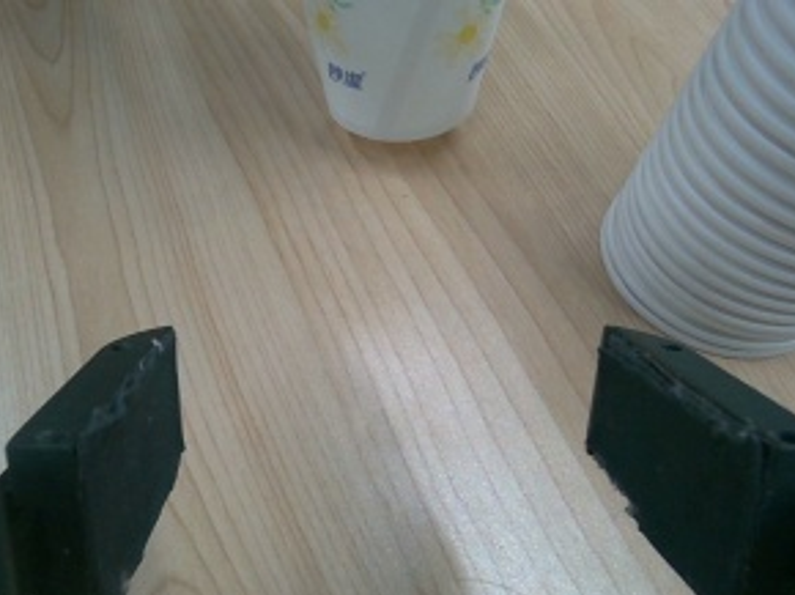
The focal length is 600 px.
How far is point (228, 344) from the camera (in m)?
0.179
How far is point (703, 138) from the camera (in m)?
0.144
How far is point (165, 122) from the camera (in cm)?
22.7
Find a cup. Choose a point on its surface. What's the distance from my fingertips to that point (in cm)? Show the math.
Where the fingertips would meet: pixel (380, 363), depth ≈ 11.2 cm
Cup: pixel (401, 47), depth ≈ 17.4 cm
Forward = object depth − fingertip depth = 17.4 − 11.2 = 6.2 cm
Right of the fingertips ≈ 1.1 cm
Down from the fingertips ≈ -8.9 cm
Total distance = √(forward² + right² + down²) = √(6.2² + 1.1² + (-8.9)²) = 10.9 cm
